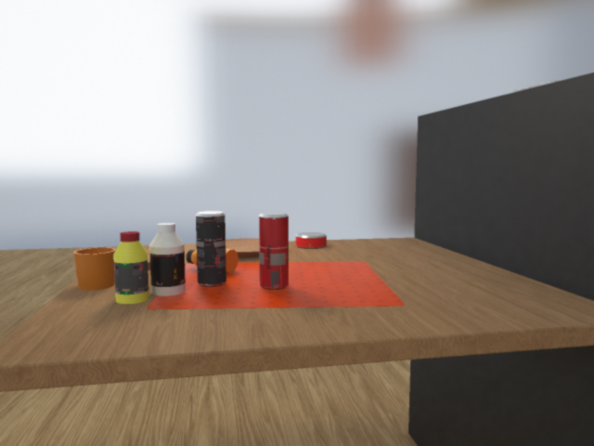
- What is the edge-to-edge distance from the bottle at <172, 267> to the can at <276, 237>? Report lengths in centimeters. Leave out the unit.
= 13
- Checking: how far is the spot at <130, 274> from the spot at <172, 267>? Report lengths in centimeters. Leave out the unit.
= 7
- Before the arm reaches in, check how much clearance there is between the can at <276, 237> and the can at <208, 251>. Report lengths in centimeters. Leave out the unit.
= 7
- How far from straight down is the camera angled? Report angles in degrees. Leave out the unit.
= 83
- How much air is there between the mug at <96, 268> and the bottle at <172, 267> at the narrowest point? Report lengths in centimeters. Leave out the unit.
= 8
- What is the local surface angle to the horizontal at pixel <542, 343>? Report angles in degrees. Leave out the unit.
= 89
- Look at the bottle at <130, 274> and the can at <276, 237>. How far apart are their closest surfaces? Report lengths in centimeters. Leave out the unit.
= 19
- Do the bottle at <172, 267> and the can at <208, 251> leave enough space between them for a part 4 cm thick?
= No.
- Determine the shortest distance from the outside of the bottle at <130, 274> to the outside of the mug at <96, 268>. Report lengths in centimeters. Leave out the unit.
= 7
